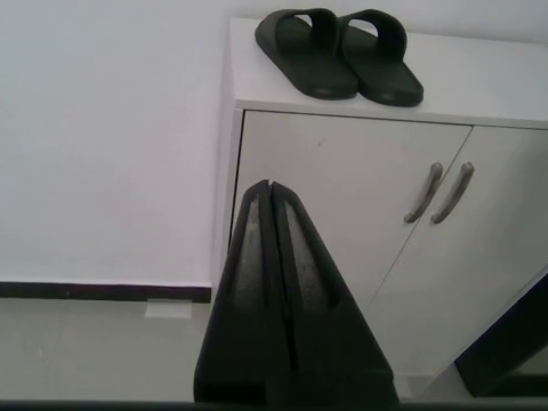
Between the spot at pixel (176, 270) and the black slippers at (339, 51), which is further from where the shot was taken?
=> The spot at pixel (176, 270)
Compute the norm of the vector from the black slippers at (339, 51) to the spot at pixel (2, 272). A rough figure will do.
=> 788mm
I'd like the distance from the camera to the spot at pixel (183, 64). A rough figure will do.
=> 521mm
Measure the straight-line distance from the spot at pixel (176, 75) to the spot at pixel (445, 204). A rough figure will do.
=> 390mm
Distance from the spot at pixel (176, 270) to the spot at pixel (536, 96)? A rough figure will do.
=> 666mm
